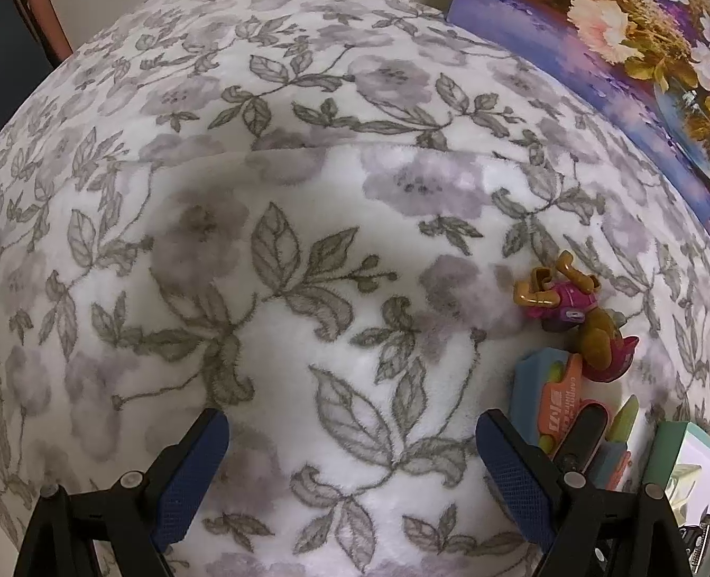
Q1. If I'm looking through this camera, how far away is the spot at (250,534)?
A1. 12.1 cm

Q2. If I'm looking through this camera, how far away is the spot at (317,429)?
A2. 14.1 cm

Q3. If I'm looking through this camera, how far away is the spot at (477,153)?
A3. 19.6 cm

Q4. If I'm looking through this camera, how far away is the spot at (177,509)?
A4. 6.2 cm

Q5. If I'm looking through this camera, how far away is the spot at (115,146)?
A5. 18.4 cm

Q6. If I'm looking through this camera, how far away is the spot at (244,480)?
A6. 13.0 cm

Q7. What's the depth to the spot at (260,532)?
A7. 12.2 cm

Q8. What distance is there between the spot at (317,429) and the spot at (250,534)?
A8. 6.8 cm

